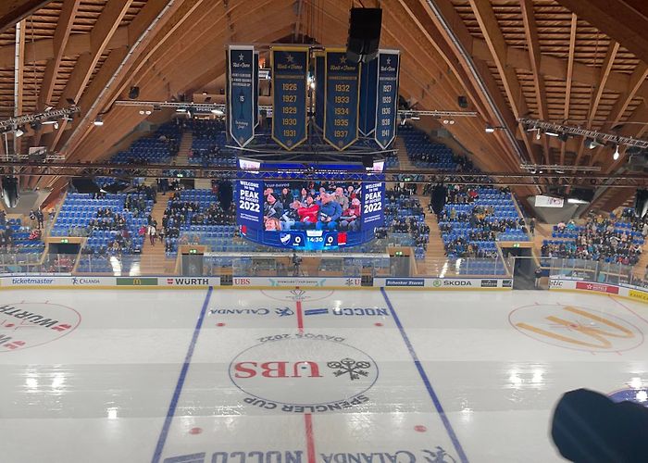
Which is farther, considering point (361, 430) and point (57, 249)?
point (57, 249)

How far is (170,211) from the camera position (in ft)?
89.7

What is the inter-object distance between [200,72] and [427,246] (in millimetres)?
12985

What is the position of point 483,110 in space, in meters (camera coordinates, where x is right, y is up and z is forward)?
(5.62, 4.25, 19.23)

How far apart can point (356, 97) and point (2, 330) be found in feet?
42.4

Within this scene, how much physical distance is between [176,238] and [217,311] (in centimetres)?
719

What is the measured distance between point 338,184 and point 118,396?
410 inches

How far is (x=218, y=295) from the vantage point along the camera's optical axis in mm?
20922

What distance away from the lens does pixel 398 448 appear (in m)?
11.0

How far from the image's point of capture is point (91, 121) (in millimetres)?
18859

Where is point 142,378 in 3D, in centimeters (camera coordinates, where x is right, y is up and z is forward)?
(-464, -374, 1393)

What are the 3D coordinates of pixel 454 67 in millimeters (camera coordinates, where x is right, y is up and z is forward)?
(4016, 5038, 16750)

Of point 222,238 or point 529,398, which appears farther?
point 222,238

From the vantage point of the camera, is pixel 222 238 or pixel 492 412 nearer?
pixel 492 412

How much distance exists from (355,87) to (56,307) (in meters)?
12.8

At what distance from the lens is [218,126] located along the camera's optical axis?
36.0 meters

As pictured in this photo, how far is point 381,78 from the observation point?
16.0 metres

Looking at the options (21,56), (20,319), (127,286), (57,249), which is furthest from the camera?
(57,249)

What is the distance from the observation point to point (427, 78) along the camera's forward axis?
20.9 m

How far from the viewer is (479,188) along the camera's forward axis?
31516 millimetres

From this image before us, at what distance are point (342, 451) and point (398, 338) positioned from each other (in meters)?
6.48

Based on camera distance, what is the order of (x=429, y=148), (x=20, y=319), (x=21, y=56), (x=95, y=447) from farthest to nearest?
1. (x=429, y=148)
2. (x=20, y=319)
3. (x=21, y=56)
4. (x=95, y=447)

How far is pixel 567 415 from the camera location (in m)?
2.55
